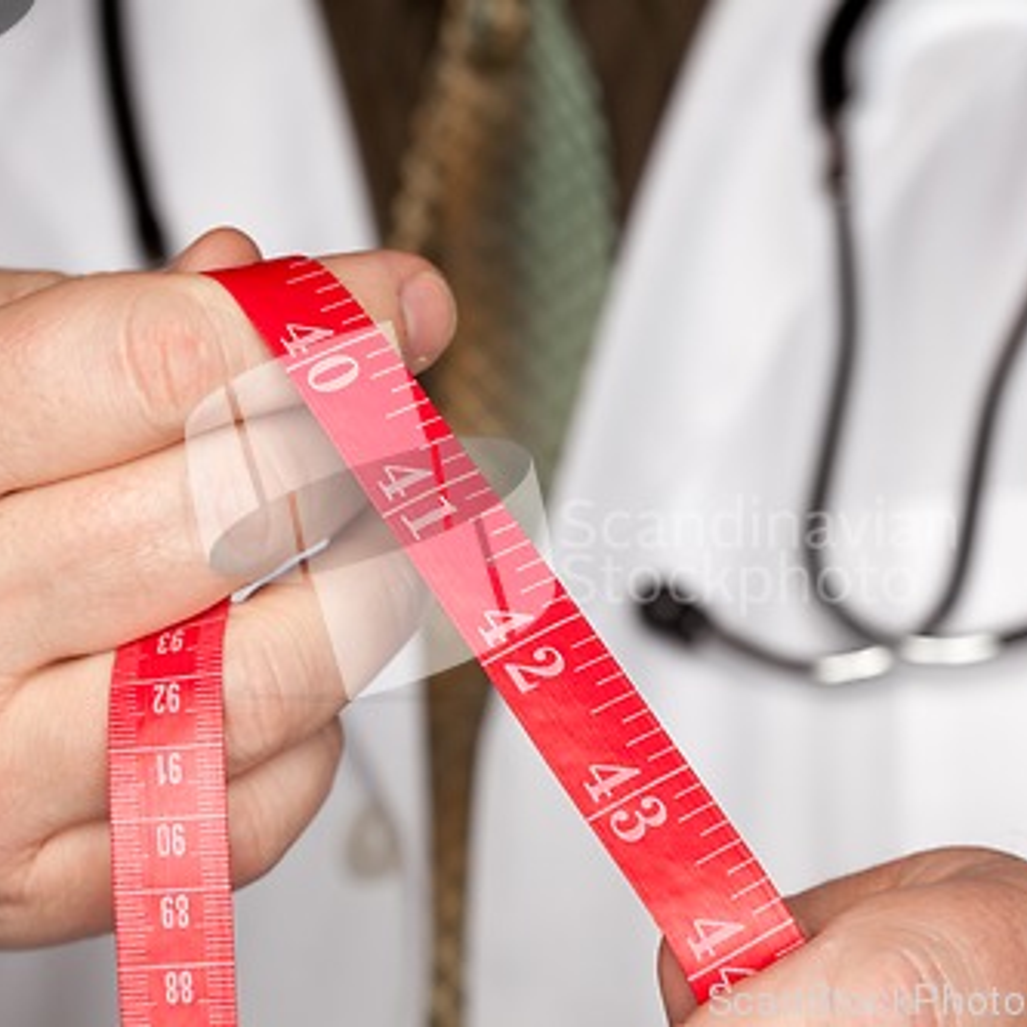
Q1. Report the depth value at the red measuring tape.
A1. 16.7 inches

